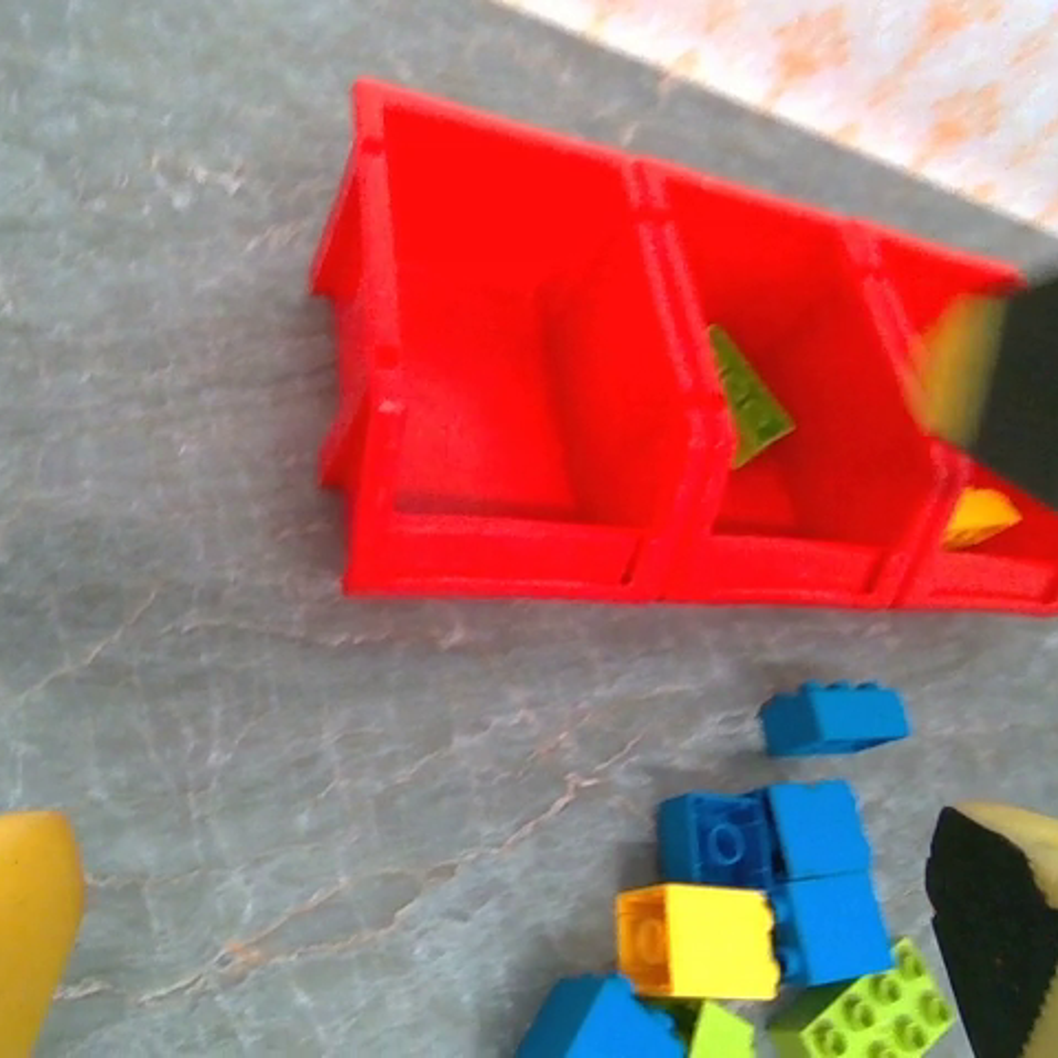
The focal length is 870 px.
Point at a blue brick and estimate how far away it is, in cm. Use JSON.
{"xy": [715, 843], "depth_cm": 30.5}
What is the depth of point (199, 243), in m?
0.349
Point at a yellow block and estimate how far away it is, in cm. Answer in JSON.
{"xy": [691, 942], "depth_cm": 26.8}
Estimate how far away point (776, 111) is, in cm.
60.5
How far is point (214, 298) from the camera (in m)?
0.341
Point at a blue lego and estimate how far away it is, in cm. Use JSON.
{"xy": [814, 721], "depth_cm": 33.1}
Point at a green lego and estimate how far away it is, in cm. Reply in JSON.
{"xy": [882, 1015], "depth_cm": 29.5}
